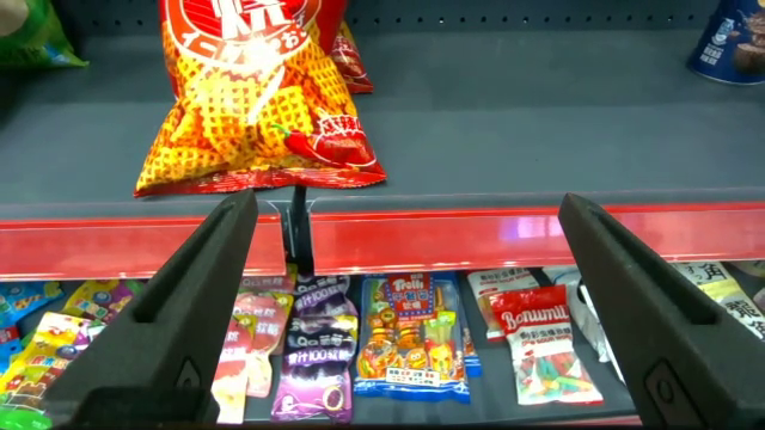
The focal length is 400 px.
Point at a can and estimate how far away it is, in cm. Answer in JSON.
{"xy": [729, 53], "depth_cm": 31.6}
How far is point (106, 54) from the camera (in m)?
0.356
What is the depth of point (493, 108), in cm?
29.4
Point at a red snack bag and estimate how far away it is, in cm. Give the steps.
Location: (554, 380)
Edges: (529, 291), (560, 400)
Apparent size = sqrt((560 - 529)**2 + (400 - 291)**2) = 113 px
True size ~ 13.9 cm
Distance from the camera = focal length * true size / apparent size = 400 * 13.9 / 113 = 49.2 cm
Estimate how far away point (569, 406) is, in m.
0.476
